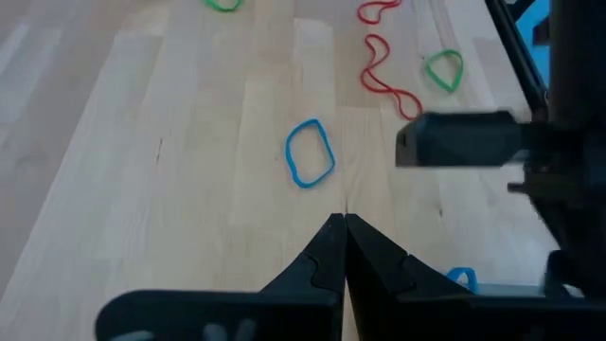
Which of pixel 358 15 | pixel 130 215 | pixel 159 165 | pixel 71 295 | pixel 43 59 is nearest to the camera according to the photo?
pixel 71 295

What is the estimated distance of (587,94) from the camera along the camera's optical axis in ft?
0.372

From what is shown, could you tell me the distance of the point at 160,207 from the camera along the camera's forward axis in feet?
0.797

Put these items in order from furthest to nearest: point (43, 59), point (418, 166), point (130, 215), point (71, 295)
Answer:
1. point (43, 59)
2. point (130, 215)
3. point (71, 295)
4. point (418, 166)

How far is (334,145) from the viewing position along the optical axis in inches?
11.50

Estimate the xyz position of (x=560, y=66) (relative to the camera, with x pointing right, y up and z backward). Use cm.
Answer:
(10.2, 4.3, -12.2)

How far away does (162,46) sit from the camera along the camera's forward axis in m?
0.321

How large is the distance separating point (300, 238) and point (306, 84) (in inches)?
6.48

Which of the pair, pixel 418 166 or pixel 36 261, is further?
pixel 36 261

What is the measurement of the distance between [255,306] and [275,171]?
23.8 cm

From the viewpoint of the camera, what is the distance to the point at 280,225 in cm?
24.9

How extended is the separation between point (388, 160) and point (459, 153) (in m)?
0.183

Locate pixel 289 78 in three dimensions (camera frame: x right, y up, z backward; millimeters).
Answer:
(-17, 101, -324)

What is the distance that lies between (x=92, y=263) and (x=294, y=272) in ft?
0.719

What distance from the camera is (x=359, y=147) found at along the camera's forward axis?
0.295 meters

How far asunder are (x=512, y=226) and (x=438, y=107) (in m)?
0.140

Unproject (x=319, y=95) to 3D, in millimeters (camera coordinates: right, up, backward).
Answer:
(14, 82, -319)

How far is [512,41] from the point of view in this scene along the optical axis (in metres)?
0.405

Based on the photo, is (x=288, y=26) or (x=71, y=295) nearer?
(x=71, y=295)

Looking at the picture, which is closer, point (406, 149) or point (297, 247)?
point (406, 149)

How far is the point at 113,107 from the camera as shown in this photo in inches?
10.97

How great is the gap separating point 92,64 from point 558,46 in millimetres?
362

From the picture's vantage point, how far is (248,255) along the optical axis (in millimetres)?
235
